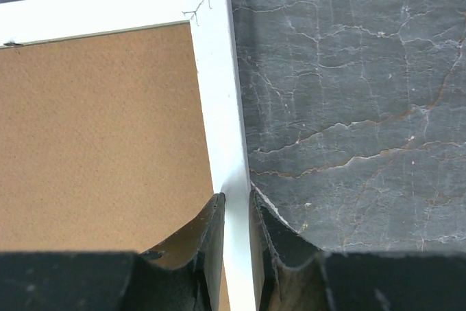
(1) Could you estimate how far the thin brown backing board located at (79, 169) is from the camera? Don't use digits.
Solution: One hundred sixty-four millimetres.
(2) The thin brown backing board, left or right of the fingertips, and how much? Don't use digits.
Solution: Left: eighty-seven millimetres.
